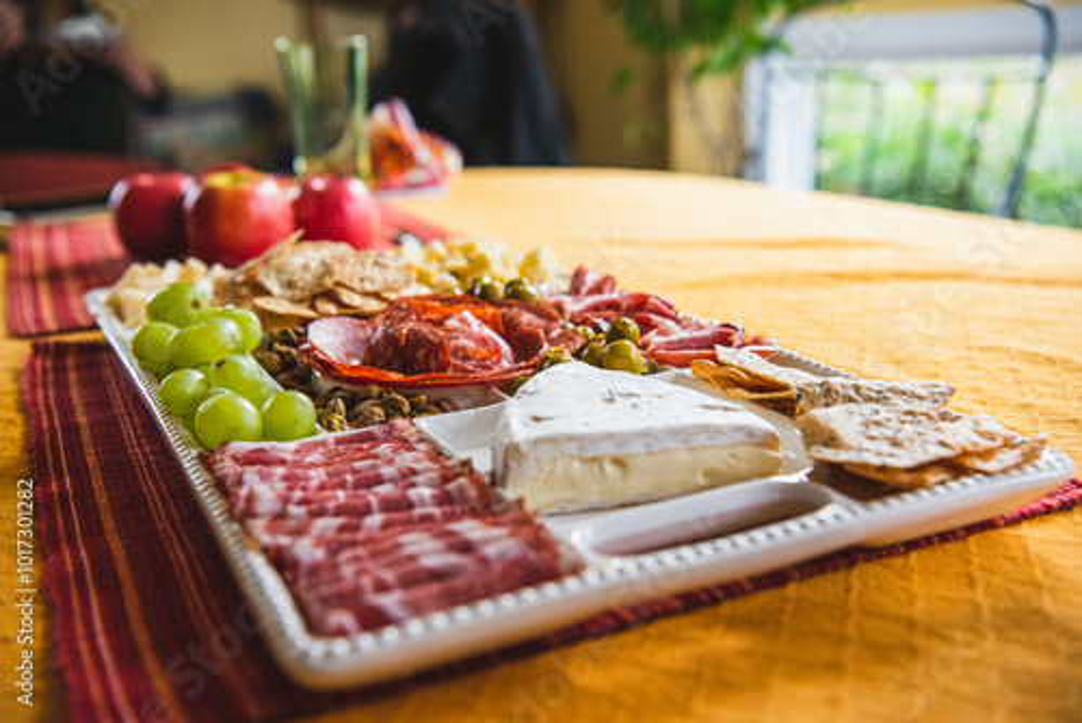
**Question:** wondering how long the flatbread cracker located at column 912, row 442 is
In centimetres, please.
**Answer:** around 9.7 cm

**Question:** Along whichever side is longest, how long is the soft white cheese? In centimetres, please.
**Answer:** About 11.3 cm, I think.

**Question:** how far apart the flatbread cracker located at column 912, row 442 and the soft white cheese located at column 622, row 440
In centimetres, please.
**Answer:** Straight line: 11.5 cm.

